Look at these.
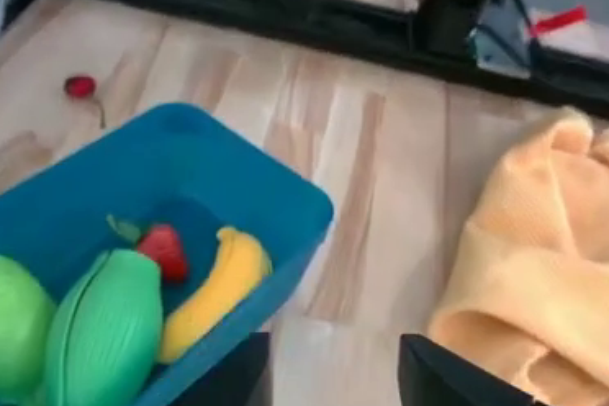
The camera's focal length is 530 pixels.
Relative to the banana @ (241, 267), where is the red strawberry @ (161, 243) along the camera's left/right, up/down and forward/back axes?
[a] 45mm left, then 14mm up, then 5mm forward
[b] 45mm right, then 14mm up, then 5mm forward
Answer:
a
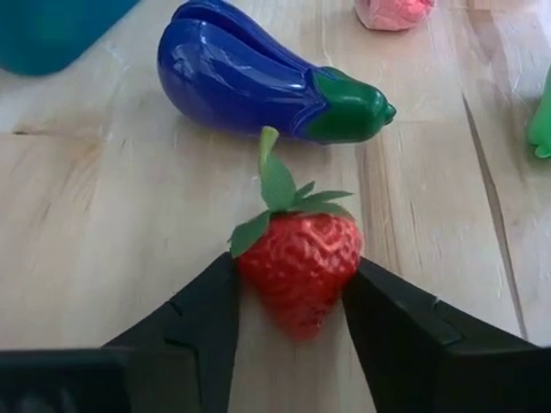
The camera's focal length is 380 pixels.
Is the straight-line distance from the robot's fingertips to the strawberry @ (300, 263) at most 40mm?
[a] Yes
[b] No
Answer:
a
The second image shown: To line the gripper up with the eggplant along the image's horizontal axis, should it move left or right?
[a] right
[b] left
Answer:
b
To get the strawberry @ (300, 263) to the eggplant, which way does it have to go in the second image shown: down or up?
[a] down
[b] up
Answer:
b
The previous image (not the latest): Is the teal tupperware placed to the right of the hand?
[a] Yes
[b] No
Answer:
b
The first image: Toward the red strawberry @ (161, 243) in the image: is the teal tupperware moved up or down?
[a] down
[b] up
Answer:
a
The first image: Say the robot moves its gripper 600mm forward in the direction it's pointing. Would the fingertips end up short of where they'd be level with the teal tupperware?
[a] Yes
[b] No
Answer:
b
